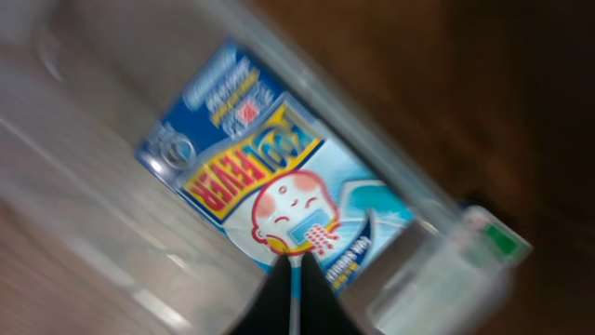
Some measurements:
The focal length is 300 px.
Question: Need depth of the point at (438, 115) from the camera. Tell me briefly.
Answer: From the lens, the point at (438, 115) is about 23.1 cm away.

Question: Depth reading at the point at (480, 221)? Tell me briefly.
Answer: The z-distance from the camera to the point at (480, 221) is 22.0 cm.

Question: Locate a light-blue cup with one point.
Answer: There isn't a light-blue cup in this view.

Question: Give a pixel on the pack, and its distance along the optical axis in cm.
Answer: (265, 177), 19.5 cm

